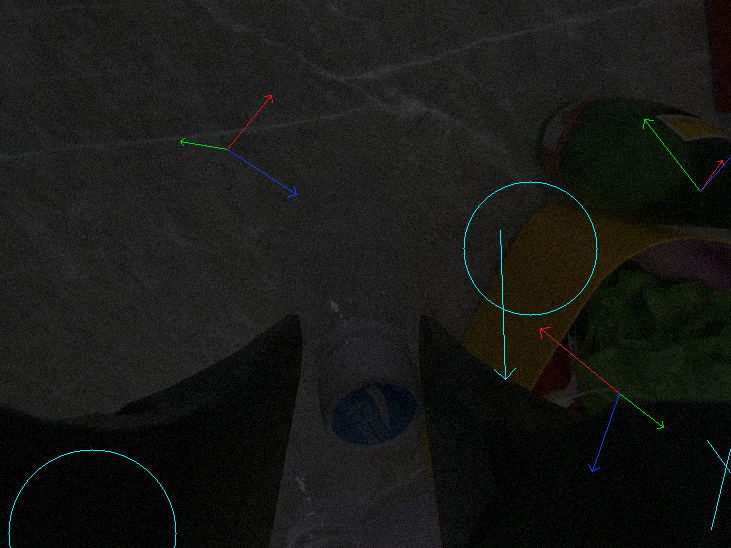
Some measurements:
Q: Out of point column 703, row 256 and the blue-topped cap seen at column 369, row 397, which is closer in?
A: the blue-topped cap seen at column 369, row 397
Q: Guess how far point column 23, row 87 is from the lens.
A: 26 cm
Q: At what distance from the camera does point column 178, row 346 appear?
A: 35 cm
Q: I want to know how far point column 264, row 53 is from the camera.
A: 27 cm
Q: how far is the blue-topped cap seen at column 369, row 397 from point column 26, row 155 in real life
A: 29 cm
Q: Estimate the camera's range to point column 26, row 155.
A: 28 cm
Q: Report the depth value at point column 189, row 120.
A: 28 cm
